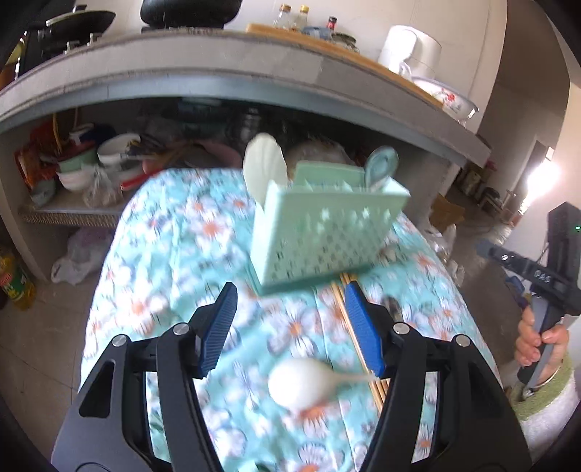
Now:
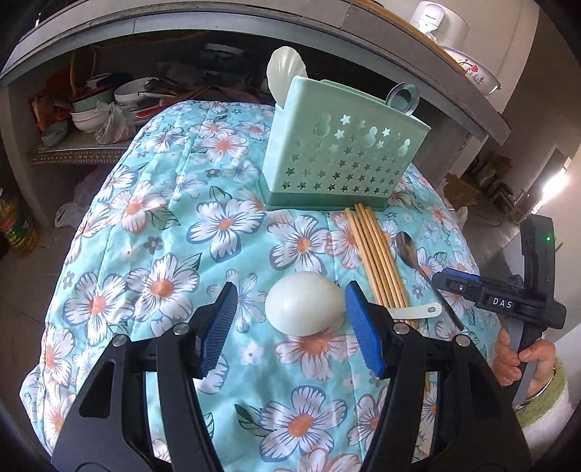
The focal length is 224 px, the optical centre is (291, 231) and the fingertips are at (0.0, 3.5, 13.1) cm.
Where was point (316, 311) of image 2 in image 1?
[312, 386]
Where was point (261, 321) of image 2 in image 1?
[266, 399]
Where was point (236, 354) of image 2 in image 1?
[251, 427]
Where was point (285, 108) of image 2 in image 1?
[266, 212]
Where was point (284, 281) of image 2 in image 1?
[282, 364]
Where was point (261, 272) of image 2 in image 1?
[261, 359]
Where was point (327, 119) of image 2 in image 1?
[307, 218]
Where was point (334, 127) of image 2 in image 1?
[314, 222]
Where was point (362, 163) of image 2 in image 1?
[344, 243]
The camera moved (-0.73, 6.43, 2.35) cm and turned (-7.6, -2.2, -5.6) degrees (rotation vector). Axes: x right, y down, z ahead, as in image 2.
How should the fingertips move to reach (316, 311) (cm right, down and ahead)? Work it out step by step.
Match in image 1: (312, 386)
Lens distortion: too large to triangulate
Estimated depth ≈ 16.0 cm
Right of the camera ≈ 1.9 cm
Down from the camera ≈ 6.0 cm
Offset = (right, down, depth) - fingertips = (1.9, 6.0, 16.0) - (0.0, 3.5, 13.1) = (1.9, 2.5, 2.9) cm
Would the fingertips close on that exact spot? no
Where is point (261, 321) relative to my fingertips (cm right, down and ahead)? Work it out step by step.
Match in image 1: (266, 399)
Lens distortion: too large to triangulate
Estimated depth ≈ 16.4 cm
Right of the camera ≈ -2.4 cm
Down from the camera ≈ 7.1 cm
Offset = (right, down, depth) - fingertips = (-2.4, 7.1, 16.4) - (0.0, 3.5, 13.1) = (-2.4, 3.6, 3.3) cm
Would the fingertips close on that exact spot? no
